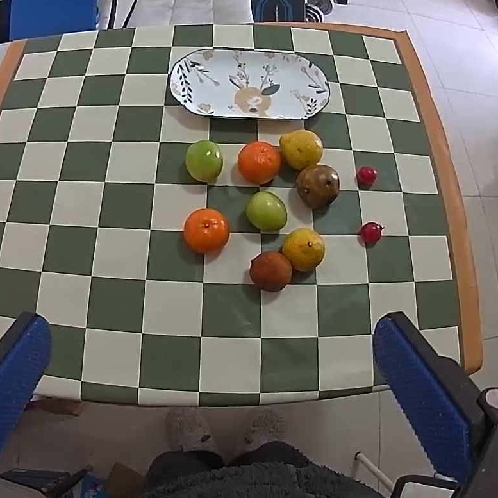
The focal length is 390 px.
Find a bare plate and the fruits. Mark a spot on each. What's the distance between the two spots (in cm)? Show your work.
Bare plate: at (250, 83), depth ≈ 67.2 cm
Fruits: at (266, 207), depth ≈ 53.8 cm
Difference in the image plane ≈ 21.7 cm
Depth difference = 67.2 - 53.8 = 13.4 cm
Straight-line distance = √(difference in the image plane² + depth difference²) = √(21.7² + 13.4²) = 25.5 cm
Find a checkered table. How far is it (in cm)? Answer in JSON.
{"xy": [106, 278], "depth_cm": 53.1}
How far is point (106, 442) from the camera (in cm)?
101.3
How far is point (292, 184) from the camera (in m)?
0.59
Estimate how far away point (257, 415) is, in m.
1.06
